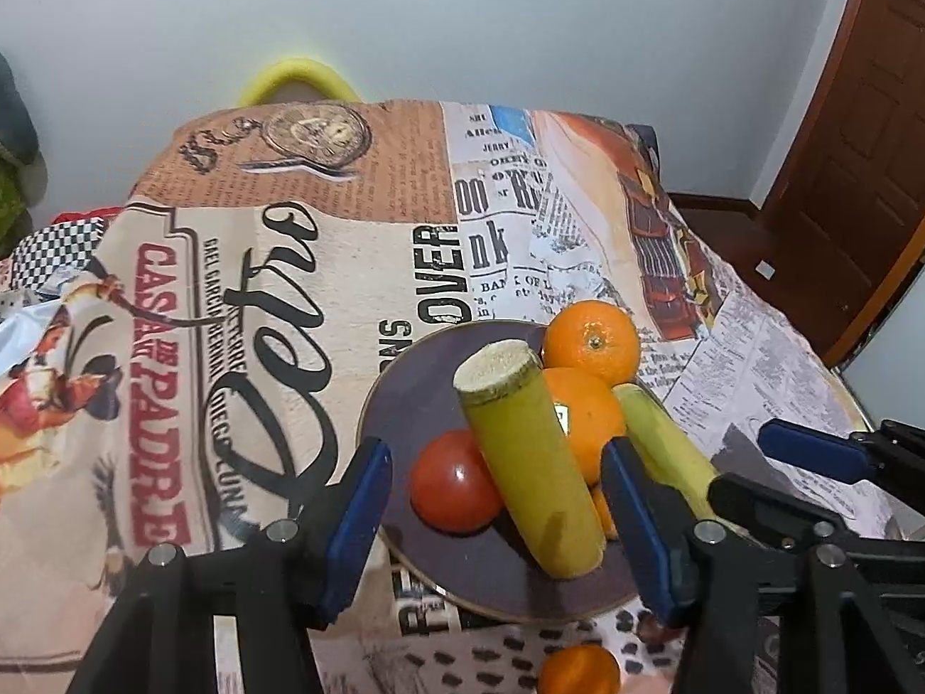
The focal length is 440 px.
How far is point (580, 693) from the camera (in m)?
0.136
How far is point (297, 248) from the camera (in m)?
0.313
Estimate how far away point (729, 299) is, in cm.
40.2
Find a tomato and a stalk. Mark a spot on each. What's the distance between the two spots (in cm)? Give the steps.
Tomato: at (455, 481), depth ≈ 18.3 cm
Stalk: at (530, 461), depth ≈ 16.7 cm
Difference in the image plane ≈ 3.4 cm
Depth difference = 18.3 − 16.7 = 1.6 cm
Straight-line distance = √(difference in the image plane² + depth difference²) = √(3.4² + 1.6²) = 3.8 cm
